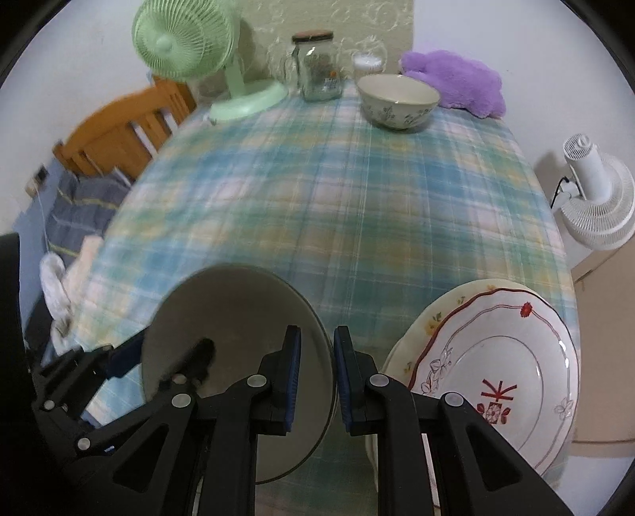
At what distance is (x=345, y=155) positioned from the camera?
296mm

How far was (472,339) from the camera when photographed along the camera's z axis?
0.150 m

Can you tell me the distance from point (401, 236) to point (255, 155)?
0.234 meters

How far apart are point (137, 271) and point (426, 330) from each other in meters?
0.326

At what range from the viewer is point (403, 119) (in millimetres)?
268

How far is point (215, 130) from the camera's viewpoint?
377mm

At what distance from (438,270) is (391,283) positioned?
0.051 metres

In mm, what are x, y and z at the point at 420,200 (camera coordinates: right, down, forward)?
(120, -81, 253)

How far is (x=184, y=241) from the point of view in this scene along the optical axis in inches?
10.45

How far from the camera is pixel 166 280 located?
244 mm

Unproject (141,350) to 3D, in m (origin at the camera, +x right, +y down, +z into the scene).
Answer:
(-0.118, 0.053, 0.129)

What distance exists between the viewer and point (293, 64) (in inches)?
16.00

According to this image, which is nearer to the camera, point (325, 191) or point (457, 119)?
point (325, 191)

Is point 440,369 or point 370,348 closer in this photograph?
point 440,369

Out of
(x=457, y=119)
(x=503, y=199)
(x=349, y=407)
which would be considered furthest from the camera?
(x=457, y=119)

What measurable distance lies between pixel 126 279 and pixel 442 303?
358 millimetres

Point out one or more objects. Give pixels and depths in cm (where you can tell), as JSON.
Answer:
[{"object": "white fan", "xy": [595, 195]}, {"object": "floral bowl", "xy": [399, 101]}, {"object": "cream plate", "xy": [432, 317], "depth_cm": 15.8}]

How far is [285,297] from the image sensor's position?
0.126m
